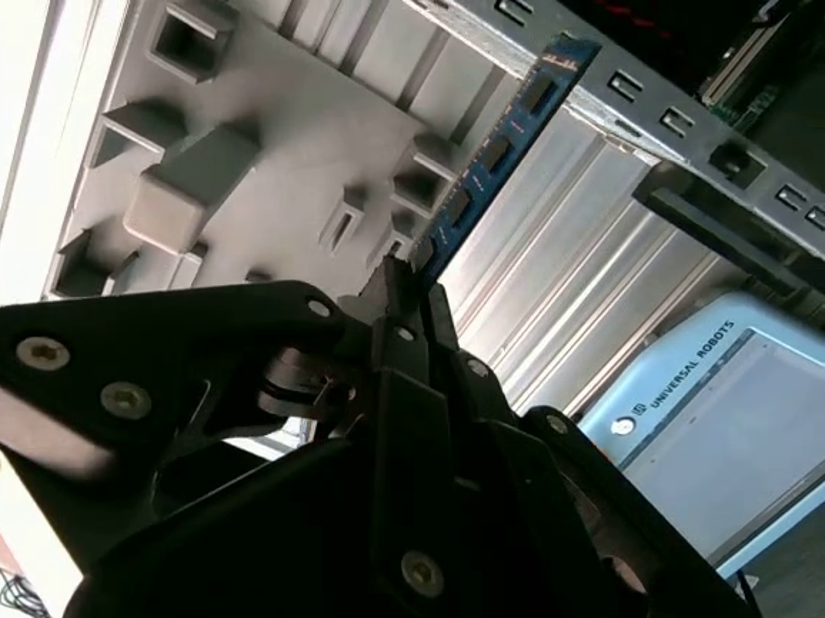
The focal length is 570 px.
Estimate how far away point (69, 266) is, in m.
0.366
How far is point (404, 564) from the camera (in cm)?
6.6
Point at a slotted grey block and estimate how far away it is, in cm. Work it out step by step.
Position in the image: (150, 127)
Opposite edges: (94, 137), (185, 127)
Apparent span = √((185 − 94)² + (137 − 127)²) = 92 px
Real span ≈ 5.4 cm
Distance = focal length × real span ÷ apparent span = 570 × 5.4 ÷ 92 = 33.5 cm
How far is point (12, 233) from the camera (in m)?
0.387
